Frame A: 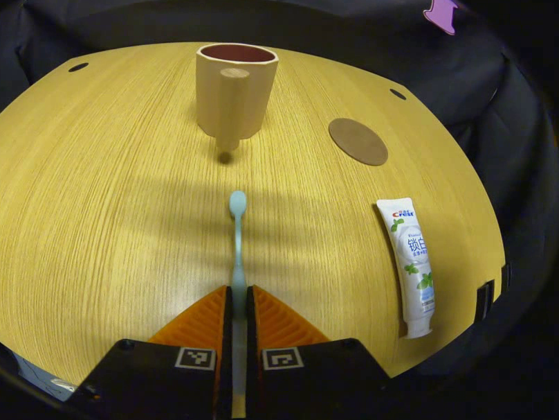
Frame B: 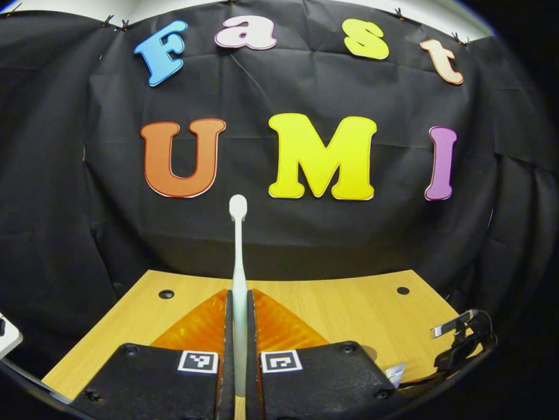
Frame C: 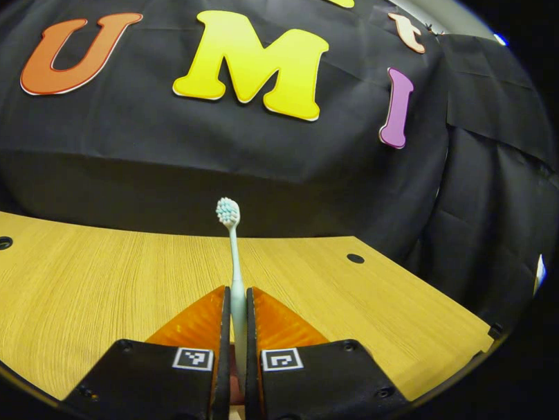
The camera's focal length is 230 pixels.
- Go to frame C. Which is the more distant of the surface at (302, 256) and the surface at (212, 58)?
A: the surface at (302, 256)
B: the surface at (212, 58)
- A
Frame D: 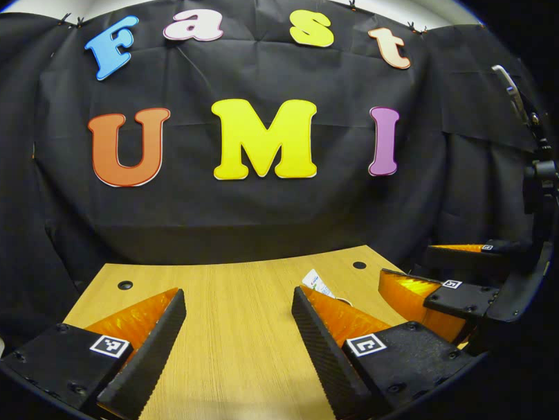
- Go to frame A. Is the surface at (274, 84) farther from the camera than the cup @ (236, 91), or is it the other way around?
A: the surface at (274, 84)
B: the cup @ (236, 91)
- A
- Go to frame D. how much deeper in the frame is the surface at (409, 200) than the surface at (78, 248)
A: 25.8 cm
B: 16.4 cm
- A
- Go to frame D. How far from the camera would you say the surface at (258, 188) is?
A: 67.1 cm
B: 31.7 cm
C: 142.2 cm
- A
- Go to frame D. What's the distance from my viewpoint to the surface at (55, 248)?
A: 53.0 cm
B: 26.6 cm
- A
